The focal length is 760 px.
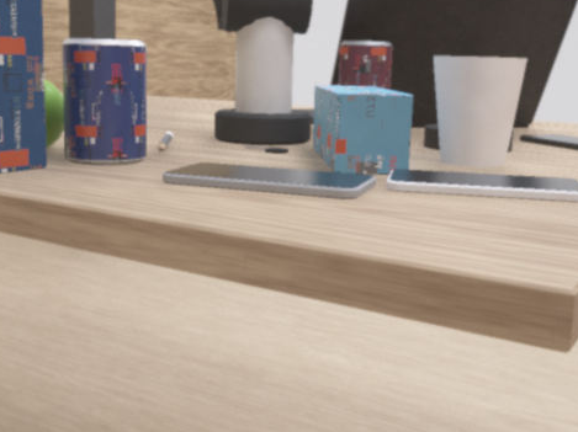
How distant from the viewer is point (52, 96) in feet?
2.38

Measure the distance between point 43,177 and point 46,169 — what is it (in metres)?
0.05

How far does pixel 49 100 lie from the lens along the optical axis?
0.72 metres

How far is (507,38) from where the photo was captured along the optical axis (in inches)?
43.44

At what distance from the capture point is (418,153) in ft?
2.75

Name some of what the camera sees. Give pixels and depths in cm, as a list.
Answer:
- cup (476,107): 71.9 cm
- box (362,128): 66.0 cm
- phone (271,180): 56.9 cm

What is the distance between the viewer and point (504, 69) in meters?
0.71

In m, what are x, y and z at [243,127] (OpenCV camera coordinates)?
(-0.052, -0.101, 0.864)

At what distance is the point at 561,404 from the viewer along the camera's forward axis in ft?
6.59

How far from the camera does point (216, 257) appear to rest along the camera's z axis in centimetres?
44.3

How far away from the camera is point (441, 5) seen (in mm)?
1043

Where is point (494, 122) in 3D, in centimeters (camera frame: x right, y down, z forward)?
(19.6, -8.9, 72.3)
